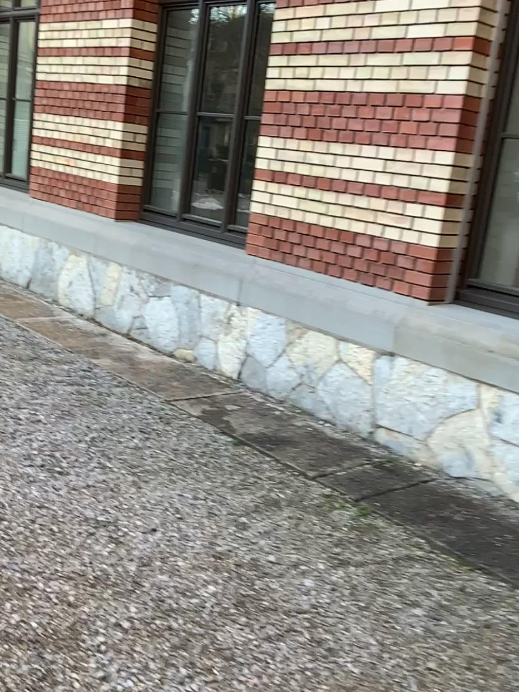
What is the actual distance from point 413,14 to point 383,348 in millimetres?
1775

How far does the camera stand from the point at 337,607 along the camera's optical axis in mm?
3161

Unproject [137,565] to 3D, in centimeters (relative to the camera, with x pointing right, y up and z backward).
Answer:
(-45, -81, -326)

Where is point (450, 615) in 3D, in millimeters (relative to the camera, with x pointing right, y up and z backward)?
(678, -959, -3194)

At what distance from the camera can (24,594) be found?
295 cm

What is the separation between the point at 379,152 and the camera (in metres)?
4.91

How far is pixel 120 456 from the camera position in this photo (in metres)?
4.29

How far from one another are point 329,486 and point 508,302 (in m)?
1.36

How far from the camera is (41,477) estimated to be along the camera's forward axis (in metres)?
3.92

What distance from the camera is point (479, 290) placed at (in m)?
4.84

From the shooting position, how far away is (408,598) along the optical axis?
10.8 feet

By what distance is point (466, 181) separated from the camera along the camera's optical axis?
4.62 m

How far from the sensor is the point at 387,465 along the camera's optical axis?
458cm

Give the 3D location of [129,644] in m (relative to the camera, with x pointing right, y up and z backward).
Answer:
(-0.41, -0.93, -2.75)
